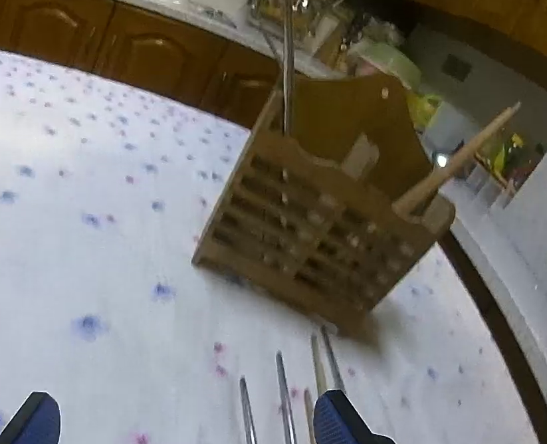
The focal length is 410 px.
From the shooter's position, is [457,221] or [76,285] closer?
[76,285]

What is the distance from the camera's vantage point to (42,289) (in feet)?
0.671

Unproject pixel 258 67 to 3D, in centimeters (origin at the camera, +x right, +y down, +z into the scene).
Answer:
(-2.7, -48.6, 123.0)

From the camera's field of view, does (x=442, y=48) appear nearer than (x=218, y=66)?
No

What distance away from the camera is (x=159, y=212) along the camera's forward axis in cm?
32.3

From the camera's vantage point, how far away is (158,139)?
0.426 m

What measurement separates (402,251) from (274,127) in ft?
0.402

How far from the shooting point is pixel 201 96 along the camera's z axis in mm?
1250

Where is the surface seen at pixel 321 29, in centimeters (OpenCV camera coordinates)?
(23.2, -80.2, 158.2)

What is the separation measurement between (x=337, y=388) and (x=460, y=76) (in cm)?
165.7

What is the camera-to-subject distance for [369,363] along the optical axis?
0.316 meters

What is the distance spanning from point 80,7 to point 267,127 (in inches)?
42.95

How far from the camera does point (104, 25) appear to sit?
1.050 m

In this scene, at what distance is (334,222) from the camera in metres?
0.276

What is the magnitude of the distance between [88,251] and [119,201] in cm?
7.0

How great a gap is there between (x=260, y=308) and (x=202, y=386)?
0.300 ft

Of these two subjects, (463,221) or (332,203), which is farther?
(463,221)

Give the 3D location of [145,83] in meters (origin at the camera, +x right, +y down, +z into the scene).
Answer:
(-0.375, -0.442, 1.186)

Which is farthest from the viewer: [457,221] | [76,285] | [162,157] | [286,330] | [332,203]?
[457,221]

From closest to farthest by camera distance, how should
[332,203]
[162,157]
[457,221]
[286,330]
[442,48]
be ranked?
1. [332,203]
2. [286,330]
3. [162,157]
4. [457,221]
5. [442,48]

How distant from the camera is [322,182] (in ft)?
0.856

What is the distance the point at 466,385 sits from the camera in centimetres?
37.6

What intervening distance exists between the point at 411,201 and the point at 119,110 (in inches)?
13.02
